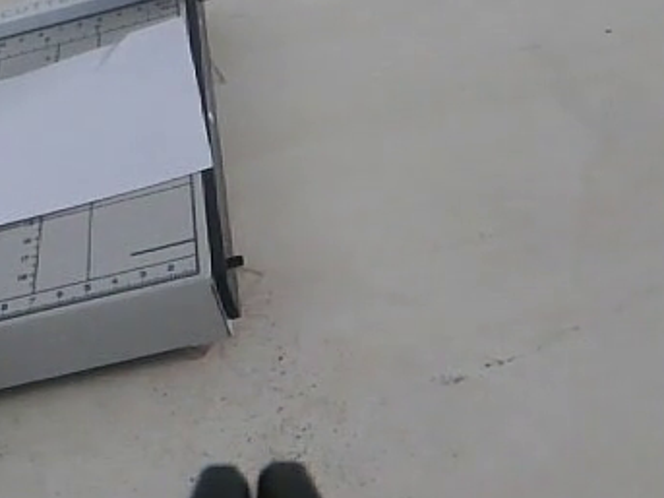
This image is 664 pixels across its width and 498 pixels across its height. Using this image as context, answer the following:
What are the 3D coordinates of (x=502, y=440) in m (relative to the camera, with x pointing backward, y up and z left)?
(-0.299, -0.059, -0.052)

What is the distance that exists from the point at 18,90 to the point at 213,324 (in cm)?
16.8

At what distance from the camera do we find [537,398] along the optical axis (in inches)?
12.13

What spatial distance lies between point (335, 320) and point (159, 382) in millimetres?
68

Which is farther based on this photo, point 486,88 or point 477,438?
point 486,88

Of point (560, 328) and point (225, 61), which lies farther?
point (225, 61)

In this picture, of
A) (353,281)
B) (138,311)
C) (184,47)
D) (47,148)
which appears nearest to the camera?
(138,311)

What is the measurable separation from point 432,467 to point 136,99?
0.205 meters

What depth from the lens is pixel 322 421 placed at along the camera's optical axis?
31.5cm

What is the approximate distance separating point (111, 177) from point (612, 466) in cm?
20.9

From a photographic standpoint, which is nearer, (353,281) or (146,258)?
(146,258)

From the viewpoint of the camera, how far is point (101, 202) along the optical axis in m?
0.360

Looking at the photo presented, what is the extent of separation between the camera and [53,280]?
1.091ft

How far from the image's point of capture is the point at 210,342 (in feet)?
1.115

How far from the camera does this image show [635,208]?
36.1 cm

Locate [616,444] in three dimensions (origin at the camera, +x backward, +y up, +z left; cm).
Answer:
(-29.2, -5.8, -8.4)

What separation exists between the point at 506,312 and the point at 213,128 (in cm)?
14.5

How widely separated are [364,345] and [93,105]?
16.5 centimetres

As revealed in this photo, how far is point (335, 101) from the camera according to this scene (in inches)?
17.46

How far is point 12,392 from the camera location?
1.145 ft

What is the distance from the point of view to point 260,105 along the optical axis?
0.452 meters

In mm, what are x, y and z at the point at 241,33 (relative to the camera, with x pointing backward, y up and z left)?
(-502, 113, 48)

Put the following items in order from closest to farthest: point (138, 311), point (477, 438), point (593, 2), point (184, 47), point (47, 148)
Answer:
point (477, 438)
point (138, 311)
point (47, 148)
point (184, 47)
point (593, 2)
